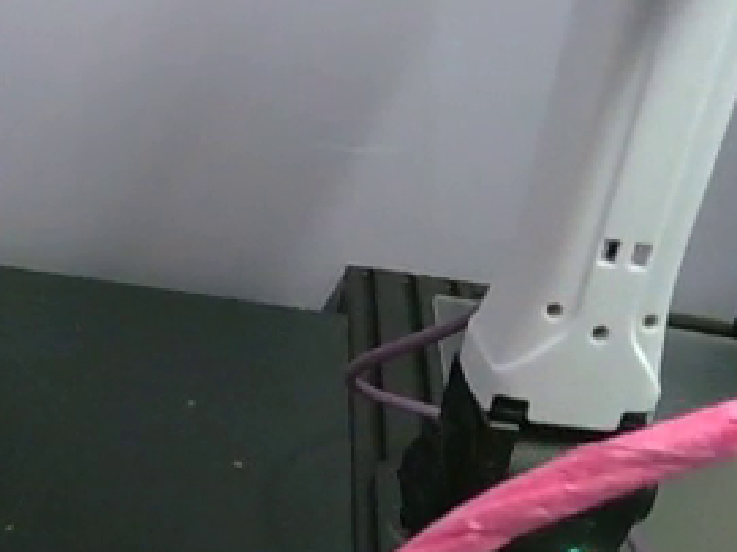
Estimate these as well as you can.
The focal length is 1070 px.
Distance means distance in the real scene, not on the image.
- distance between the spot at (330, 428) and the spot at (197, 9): 266 mm
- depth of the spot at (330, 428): 604 mm
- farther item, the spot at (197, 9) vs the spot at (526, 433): The spot at (197, 9)
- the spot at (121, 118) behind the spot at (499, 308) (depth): 288 mm
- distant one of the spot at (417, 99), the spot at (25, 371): The spot at (417, 99)
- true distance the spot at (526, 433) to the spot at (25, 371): 317 mm
